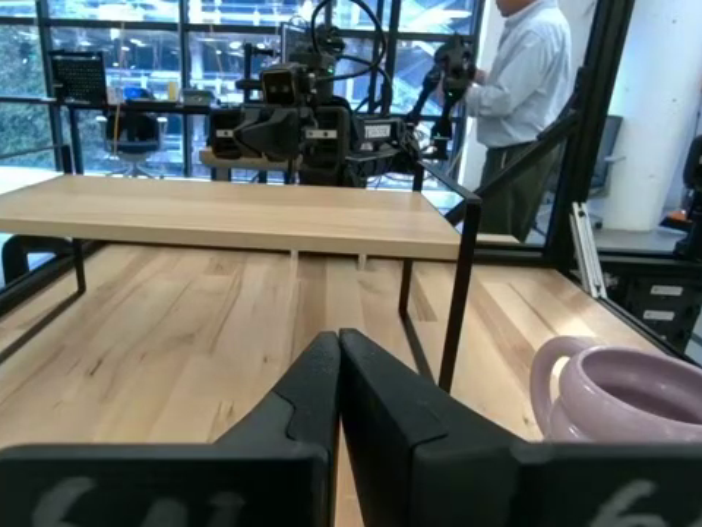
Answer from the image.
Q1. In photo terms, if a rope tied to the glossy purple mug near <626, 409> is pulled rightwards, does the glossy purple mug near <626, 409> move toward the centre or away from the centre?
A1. away from the centre

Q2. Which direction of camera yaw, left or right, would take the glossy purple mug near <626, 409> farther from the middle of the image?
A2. left

